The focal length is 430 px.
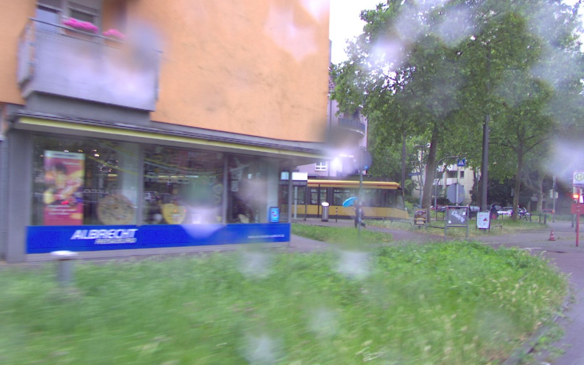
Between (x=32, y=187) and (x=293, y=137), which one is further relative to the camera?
(x=293, y=137)

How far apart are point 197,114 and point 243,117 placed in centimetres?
149

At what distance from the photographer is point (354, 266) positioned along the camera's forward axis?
7289 millimetres

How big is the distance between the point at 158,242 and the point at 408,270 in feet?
19.0

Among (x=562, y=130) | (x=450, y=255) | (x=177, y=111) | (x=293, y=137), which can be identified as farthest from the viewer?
(x=562, y=130)

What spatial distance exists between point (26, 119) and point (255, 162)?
25.7 ft

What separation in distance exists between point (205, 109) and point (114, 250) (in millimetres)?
4191

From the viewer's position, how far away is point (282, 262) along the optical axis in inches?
251

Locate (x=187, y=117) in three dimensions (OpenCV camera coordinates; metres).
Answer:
(-2.67, -1.58, 10.85)

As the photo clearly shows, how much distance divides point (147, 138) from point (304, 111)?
5413 mm

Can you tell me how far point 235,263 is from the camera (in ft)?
21.6

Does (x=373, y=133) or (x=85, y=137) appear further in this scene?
(x=373, y=133)

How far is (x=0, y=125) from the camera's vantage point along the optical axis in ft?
27.2

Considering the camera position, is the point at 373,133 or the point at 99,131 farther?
the point at 373,133

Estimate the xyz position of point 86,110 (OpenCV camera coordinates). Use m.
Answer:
(-4.09, -1.38, 8.30)

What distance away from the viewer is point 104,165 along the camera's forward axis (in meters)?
9.23

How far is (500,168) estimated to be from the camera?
42.8 m

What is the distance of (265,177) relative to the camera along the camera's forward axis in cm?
1306

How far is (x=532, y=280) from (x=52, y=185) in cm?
919

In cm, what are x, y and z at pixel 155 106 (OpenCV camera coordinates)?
(-297, -159, 915)

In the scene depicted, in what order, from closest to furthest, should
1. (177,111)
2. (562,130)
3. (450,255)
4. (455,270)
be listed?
(455,270)
(450,255)
(177,111)
(562,130)

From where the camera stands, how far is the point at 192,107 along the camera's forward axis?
11.0 metres

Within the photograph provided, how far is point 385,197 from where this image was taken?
31.4 metres
